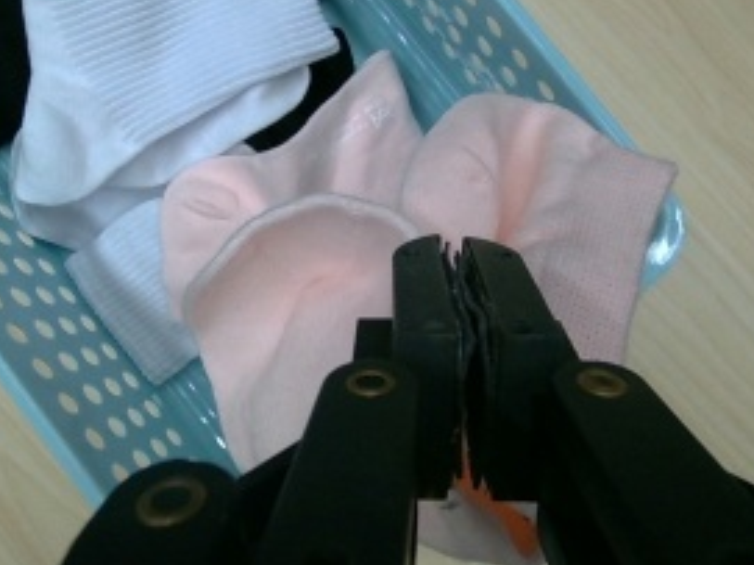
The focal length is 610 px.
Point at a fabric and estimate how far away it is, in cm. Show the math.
Position in the image: (140, 15)
Opposite edges: (28, 100), (315, 2)
Apparent size = √((315 - 28)² + (100 - 2)²) = 303 px
Real size ≈ 11.7 cm
Distance = focal length × real size / apparent size = 610 × 11.7 / 303 = 23.6 cm
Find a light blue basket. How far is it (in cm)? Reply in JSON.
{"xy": [418, 4], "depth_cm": 25.9}
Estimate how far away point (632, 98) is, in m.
0.290
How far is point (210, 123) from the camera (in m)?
0.254
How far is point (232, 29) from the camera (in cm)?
24.1
